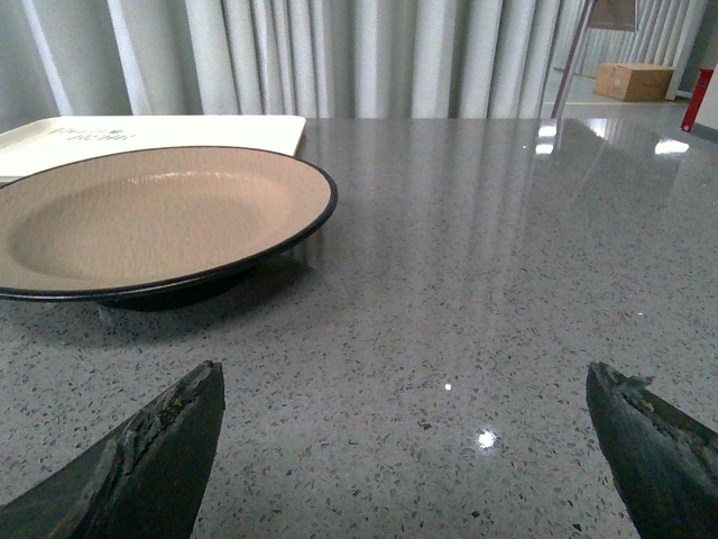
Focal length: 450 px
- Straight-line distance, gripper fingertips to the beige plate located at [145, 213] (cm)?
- The gap is 29.0cm.
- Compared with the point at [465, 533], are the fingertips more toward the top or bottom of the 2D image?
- The fingertips are closer to the top edge than the point at [465, 533].
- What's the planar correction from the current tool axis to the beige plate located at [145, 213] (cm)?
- It's 16.7cm to the left and 5.6cm down in the gripper's frame.
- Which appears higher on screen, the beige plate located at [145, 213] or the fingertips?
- The beige plate located at [145, 213] is higher in the photo.
